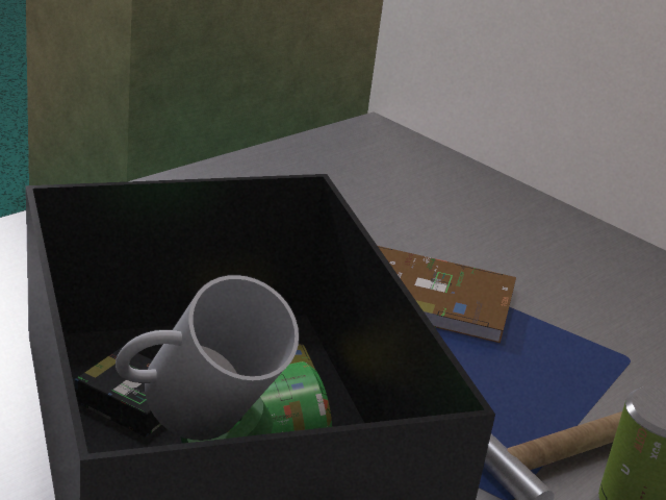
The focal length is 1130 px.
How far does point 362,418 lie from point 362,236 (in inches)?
6.86

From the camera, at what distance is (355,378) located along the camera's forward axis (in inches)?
42.97

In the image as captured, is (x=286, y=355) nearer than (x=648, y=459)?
Yes

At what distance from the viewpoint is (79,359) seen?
3.636 feet

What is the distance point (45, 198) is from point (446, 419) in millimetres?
463

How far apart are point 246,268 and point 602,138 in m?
0.57

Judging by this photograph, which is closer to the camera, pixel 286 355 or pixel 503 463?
pixel 286 355

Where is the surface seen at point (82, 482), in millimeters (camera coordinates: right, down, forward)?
(-165, 153, 741)

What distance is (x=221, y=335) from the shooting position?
2.908ft

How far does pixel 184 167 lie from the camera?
4.991 ft

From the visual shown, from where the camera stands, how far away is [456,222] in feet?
4.82

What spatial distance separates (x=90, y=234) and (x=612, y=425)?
53.3 centimetres

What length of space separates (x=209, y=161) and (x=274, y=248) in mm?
405

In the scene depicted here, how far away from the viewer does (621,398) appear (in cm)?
116.6

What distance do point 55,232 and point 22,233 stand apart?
9.90 inches

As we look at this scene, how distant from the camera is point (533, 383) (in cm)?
116.9

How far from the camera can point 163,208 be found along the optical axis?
110.8 cm

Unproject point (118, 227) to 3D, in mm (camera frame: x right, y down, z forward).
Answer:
(-210, -22, 1102)

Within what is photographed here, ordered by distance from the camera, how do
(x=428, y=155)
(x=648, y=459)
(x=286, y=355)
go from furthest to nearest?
(x=428, y=155), (x=648, y=459), (x=286, y=355)

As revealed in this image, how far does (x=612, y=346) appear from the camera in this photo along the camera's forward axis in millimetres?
1251

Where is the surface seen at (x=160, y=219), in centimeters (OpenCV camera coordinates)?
(-17.0, -3.0, 111.3)

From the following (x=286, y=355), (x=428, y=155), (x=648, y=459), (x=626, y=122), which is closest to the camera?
(x=286, y=355)
